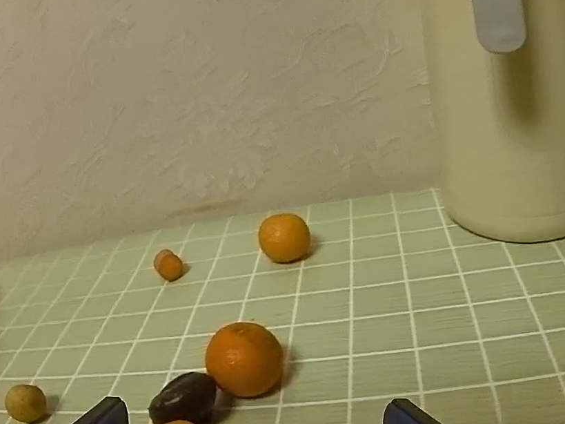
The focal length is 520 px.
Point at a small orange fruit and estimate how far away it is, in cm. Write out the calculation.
Position in the image: (243, 352)
Edges: (205, 359), (282, 359)
Size in pixels = 282 - 205 = 77 px
True size ≈ 4.2 cm
Depth = focal length · true size / size in pixels = 520 · 4.2 / 77 = 28.4 cm
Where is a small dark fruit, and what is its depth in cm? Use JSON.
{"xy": [189, 396], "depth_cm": 25.8}
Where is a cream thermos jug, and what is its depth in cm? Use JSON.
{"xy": [526, 149], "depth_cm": 29.4}
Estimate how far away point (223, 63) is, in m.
0.434
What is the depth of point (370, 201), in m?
0.447
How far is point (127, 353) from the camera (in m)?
0.348
